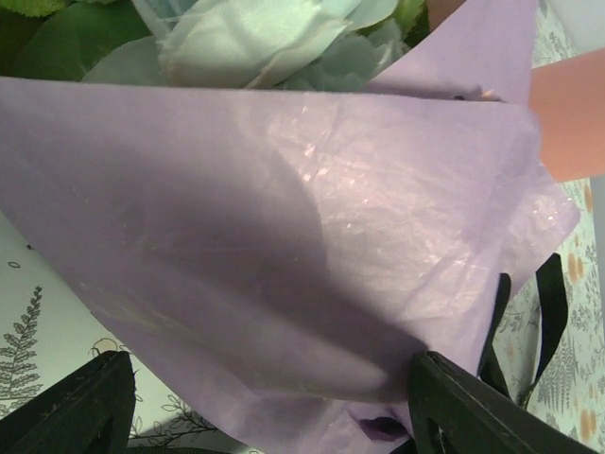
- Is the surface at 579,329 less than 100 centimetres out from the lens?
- yes
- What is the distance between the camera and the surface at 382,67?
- about 9.2 centimetres
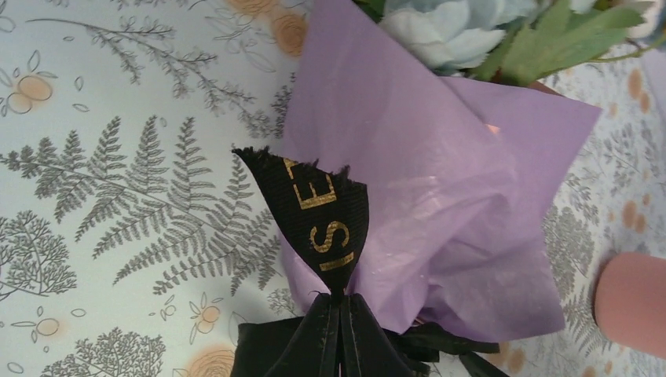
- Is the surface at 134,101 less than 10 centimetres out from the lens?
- no
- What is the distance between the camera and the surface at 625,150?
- about 46.0 centimetres
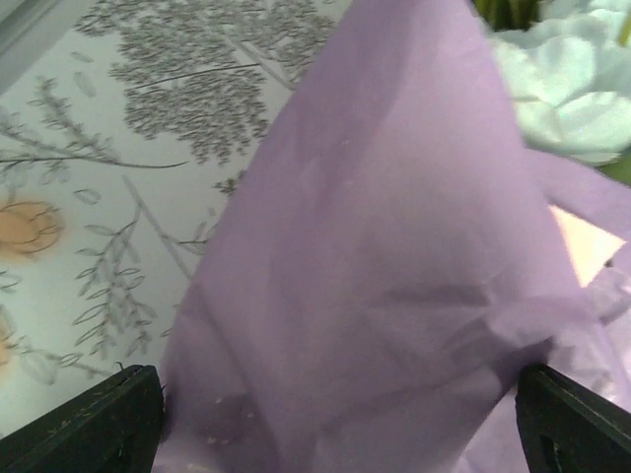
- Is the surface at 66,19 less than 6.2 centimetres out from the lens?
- no
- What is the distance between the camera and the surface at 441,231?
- about 7.9 centimetres
